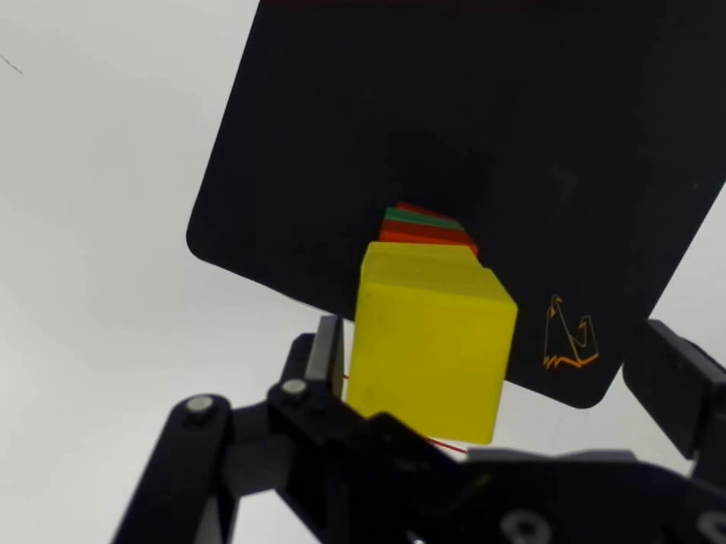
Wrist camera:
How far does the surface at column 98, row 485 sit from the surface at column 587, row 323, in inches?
18.0
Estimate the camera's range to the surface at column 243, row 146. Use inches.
15.9
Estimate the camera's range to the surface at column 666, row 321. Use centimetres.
41.2
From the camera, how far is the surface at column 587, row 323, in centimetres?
41.6
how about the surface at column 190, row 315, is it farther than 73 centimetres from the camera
Nope
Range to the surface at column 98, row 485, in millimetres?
484
